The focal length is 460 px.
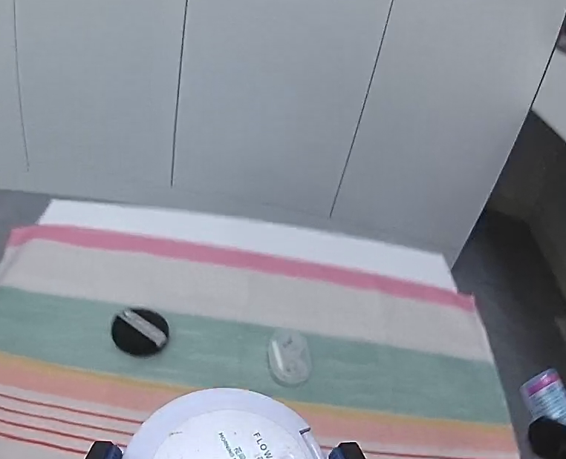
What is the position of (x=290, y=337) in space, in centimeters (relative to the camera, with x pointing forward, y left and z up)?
(42.8, -0.8, -10.3)

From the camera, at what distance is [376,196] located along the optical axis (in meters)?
1.302

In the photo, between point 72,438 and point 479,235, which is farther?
point 479,235

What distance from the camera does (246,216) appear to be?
1362 mm

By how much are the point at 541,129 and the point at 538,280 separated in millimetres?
646

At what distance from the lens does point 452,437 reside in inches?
15.26

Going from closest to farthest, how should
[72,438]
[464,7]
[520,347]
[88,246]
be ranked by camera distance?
[72,438] < [88,246] < [464,7] < [520,347]

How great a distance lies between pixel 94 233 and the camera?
511mm

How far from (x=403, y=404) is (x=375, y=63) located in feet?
2.959

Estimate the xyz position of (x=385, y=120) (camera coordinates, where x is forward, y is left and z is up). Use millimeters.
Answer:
(1168, -270, 295)

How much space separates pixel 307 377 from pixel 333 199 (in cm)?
95.0

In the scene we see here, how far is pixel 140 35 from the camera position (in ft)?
3.452

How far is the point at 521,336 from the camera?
127.7 cm

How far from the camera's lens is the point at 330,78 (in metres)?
1.113

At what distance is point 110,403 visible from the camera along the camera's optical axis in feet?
1.112

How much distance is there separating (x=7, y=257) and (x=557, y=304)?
67.01 inches

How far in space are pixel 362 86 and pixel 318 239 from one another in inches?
26.47

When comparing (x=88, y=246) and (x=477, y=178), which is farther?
(x=477, y=178)

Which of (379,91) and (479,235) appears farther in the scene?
(479,235)

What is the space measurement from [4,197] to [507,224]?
1967 millimetres

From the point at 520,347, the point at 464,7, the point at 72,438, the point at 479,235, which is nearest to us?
the point at 72,438

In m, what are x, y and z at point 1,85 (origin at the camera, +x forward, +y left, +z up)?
(1.106, 0.783, 0.470)

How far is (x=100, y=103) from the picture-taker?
3.795ft
